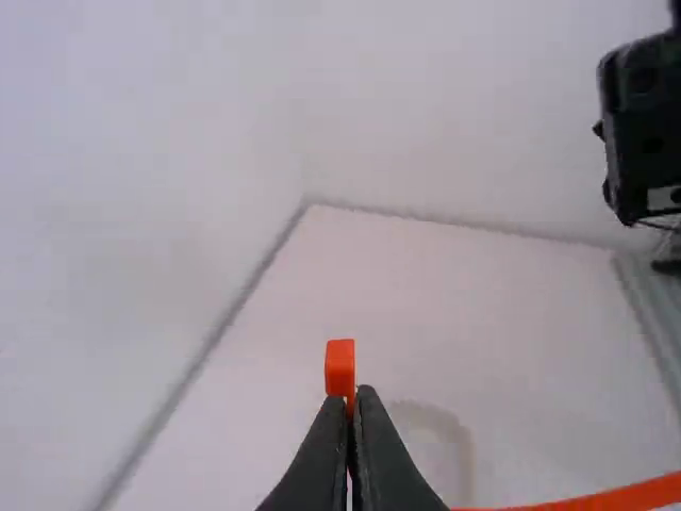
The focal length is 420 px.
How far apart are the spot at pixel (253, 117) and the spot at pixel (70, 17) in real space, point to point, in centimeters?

35.9 cm

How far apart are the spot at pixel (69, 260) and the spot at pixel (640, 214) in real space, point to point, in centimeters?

44.0 cm

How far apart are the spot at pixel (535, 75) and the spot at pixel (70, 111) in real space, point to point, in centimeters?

73.3 cm

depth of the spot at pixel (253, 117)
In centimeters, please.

70.2 cm

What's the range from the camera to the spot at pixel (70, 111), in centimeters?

36.6 cm

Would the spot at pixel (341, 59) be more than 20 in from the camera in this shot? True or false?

true

